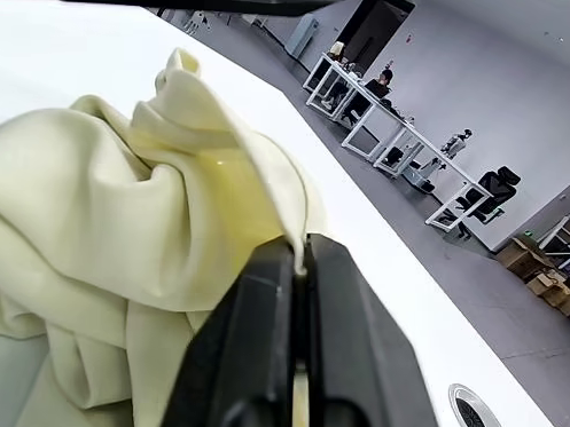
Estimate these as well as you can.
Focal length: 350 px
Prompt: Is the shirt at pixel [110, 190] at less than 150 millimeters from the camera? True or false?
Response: true

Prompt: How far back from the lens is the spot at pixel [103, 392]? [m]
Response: 0.121 meters

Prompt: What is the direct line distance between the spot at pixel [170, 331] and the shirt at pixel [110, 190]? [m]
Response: 0.050 meters

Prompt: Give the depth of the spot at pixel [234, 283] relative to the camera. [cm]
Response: 7.1 centimeters

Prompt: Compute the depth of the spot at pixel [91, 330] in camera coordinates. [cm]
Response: 11.7 centimeters

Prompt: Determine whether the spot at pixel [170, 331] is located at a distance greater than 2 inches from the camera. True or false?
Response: true

